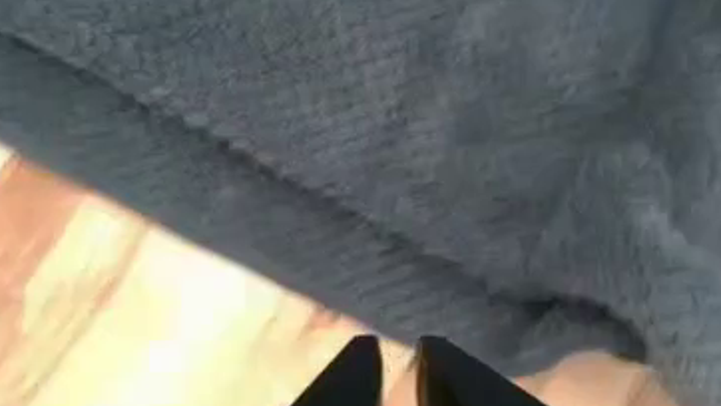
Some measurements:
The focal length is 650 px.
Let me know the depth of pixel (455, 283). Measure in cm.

26.8 centimeters

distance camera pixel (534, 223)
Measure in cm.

27.6 centimeters

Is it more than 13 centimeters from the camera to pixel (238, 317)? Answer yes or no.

yes

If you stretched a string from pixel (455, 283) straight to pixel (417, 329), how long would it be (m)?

0.025 meters

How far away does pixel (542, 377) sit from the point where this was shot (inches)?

10.7 inches

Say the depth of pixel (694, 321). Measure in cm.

26.0 centimeters

